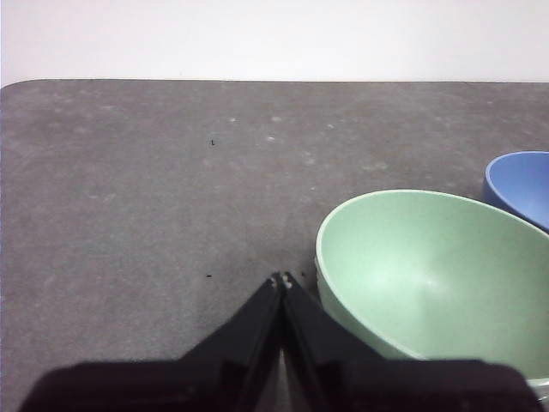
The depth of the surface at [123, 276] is 30.0 cm.
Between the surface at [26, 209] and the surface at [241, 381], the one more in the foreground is the surface at [241, 381].
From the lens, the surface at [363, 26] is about 74.9 cm away.
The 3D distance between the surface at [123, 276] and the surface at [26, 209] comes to 14.6 cm.
